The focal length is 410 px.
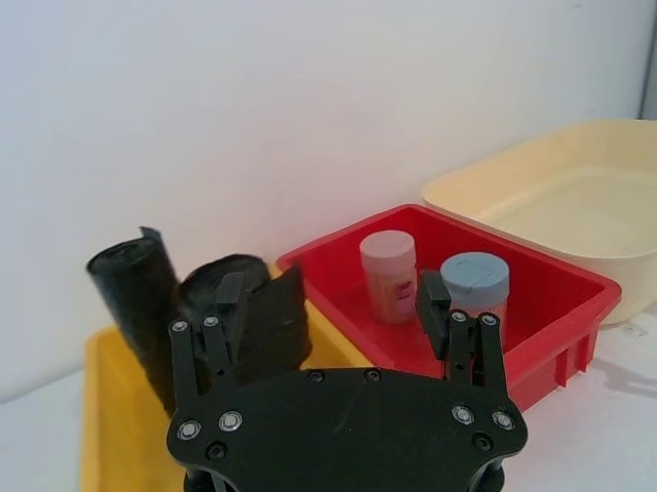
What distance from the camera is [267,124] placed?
437 millimetres

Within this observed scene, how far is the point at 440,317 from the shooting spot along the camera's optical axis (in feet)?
0.518

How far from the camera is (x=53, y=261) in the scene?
1.201ft

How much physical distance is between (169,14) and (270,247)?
25.3 centimetres

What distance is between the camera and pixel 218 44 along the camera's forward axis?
38.5 centimetres

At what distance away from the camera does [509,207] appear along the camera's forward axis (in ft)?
2.019

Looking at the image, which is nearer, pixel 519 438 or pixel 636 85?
pixel 519 438

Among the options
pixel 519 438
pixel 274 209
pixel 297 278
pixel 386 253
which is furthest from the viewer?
pixel 274 209

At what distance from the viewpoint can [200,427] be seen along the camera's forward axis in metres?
0.105

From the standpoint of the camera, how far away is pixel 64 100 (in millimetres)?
337

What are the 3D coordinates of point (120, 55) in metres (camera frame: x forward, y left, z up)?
(0.348, 0.180, 0.167)

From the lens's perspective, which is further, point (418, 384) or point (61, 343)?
point (61, 343)

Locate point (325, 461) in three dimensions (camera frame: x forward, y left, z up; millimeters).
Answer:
(96, 0, -51)

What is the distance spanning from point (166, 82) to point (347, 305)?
0.287 m

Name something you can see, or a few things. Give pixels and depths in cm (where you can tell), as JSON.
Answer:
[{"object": "yellow plastic bin", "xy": [98, 411], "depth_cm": 29.4}, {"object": "garbage bag", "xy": [134, 288]}]

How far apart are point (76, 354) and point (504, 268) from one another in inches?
16.47

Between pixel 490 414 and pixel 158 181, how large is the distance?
0.372 meters

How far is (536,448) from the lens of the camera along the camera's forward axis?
0.279 metres
